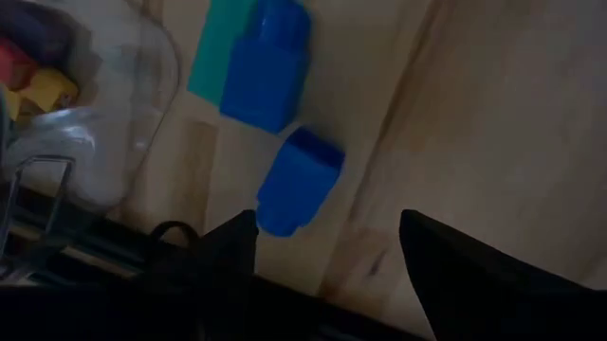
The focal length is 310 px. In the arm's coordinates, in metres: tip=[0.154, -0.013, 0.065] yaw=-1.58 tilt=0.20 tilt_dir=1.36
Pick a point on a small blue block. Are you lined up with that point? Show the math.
Small blue block: pixel (302, 176)
Where the gripper would land: (348, 166)
Error right in the image ~ -0.021 m
Error up in the image ~ 0.002 m
Image right, in the arm's axes = (cos(yaw), sin(yaw)) = (cos(-1.58), sin(-1.58)) = (-0.009, -1.000)
Image up, in the arm's axes = (-sin(yaw), cos(yaw)) = (1.000, -0.009)
Move = error right * image right + error up * image up = -0.021 * (-0.009, -1.000) + 0.002 * (1.000, -0.009) = (0.002, 0.021) m
New position = tip + move = (0.154, -0.013) + (0.002, 0.021) = (0.156, 0.008) m
Length of the move = sqrt(0.002**2 + 0.021**2) = 0.021 m
Lined up (within 0.02 m)? 0.021 >= 0.02, so no
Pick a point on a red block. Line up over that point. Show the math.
Red block: pixel (17, 65)
Where the gripper would land: (348, 166)
Error right in the image ~ -0.187 m
Error up in the image ~ 0.057 m
Image right, in the arm's axes = (cos(yaw), sin(yaw)) = (cos(-1.58), sin(-1.58)) = (-0.009, -1.000)
Image up, in the arm's axes = (-sin(yaw), cos(yaw)) = (1.000, -0.009)
Move = error right * image right + error up * image up = -0.187 * (-0.009, -1.000) + 0.057 * (1.000, -0.009) = (0.059, 0.186) m
New position = tip + move = (0.154, -0.013) + (0.059, 0.186) = (0.213, 0.173) m
Length of the move = sqrt(0.059**2 + 0.186**2) = 0.195 m
Lined up to begin with (within 0.02 m)? 0.195 >= 0.02, so no
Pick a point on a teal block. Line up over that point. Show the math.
Teal block: pixel (229, 14)
Where the gripper would land: (348, 166)
Error right in the image ~ -0.060 m
Error up in the image ~ 0.079 m
Image right, in the arm's axes = (cos(yaw), sin(yaw)) = (cos(-1.58), sin(-1.58)) = (-0.009, -1.000)
Image up, in the arm's axes = (-sin(yaw), cos(yaw)) = (1.000, -0.009)
Move = error right * image right + error up * image up = -0.060 * (-0.009, -1.000) + 0.079 * (1.000, -0.009) = (0.080, 0.059) m
New position = tip + move = (0.154, -0.013) + (0.080, 0.059) = (0.234, 0.046) m
Length of the move = sqrt(0.080**2 + 0.059**2) = 0.099 m
Lined up to begin with (within 0.02 m)? 0.099 >= 0.02, so no
